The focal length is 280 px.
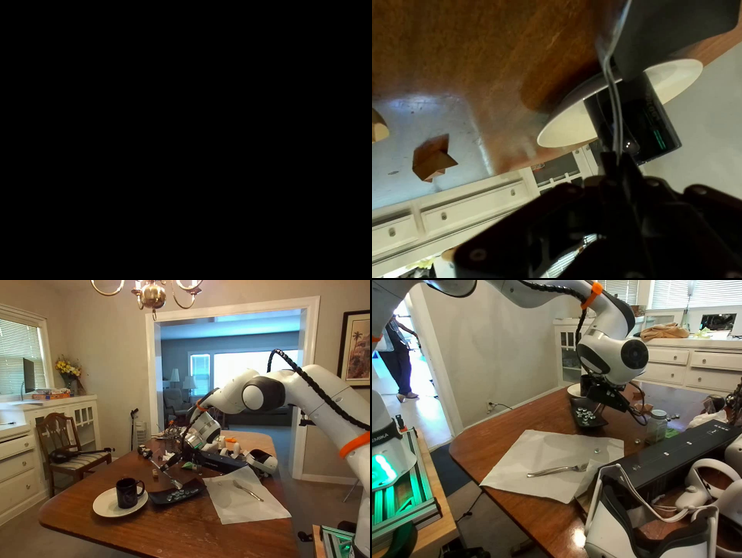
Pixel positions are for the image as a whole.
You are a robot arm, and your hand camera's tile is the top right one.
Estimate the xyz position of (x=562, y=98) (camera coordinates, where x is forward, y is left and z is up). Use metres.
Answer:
(0.326, -0.007, 0.047)

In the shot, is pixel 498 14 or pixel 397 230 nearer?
pixel 498 14

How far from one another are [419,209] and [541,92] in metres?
1.615

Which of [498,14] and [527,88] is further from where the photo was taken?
[527,88]

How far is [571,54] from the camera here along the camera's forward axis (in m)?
0.240

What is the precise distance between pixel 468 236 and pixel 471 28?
5.539 ft

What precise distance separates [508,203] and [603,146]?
1649 mm

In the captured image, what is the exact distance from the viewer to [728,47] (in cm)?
38.3

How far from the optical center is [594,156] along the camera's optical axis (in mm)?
2352

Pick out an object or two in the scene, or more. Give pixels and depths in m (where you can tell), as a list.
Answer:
- utensil [615,100]
- mug [641,114]: 0.296 m

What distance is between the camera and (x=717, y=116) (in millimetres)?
1762

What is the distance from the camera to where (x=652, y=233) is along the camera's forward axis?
104 millimetres

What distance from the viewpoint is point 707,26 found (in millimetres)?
204

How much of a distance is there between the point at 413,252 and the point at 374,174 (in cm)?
139.9

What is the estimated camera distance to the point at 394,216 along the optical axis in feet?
5.118

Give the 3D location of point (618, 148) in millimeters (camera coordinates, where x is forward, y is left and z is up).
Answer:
(165, -36, -6)

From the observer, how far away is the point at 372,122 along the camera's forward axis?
18.8 centimetres

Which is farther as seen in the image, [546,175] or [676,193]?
[546,175]
